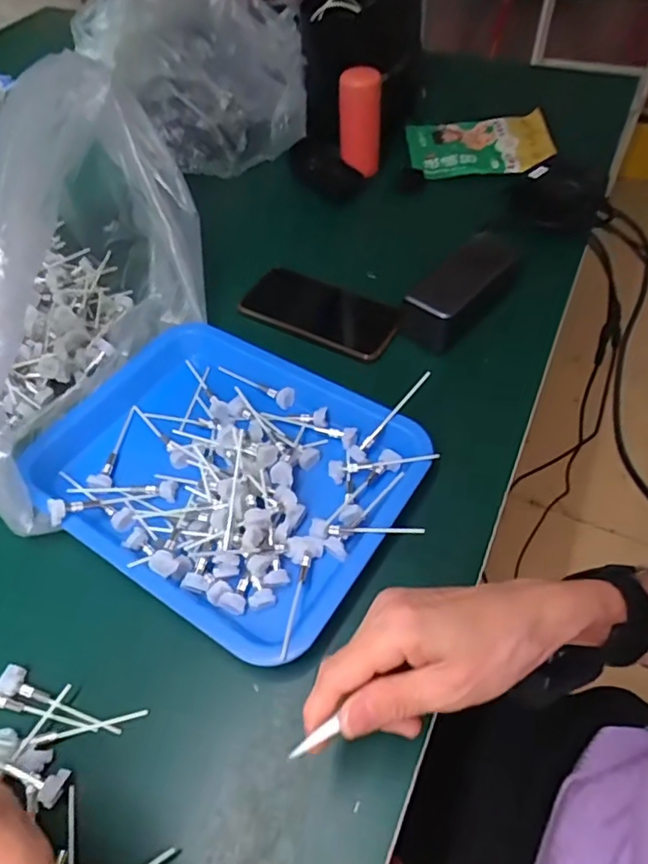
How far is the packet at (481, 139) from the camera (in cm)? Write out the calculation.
Opposite edges: (409, 157), (551, 138)
Real span ≈ 19.6 cm
Span in the image = √((551 - 409)² + (157 - 138)²) = 143 px
Focal length ≈ 570 px
Depth = focal length · real span / span in the image = 570 · 19.6 / 143 = 78.1 cm
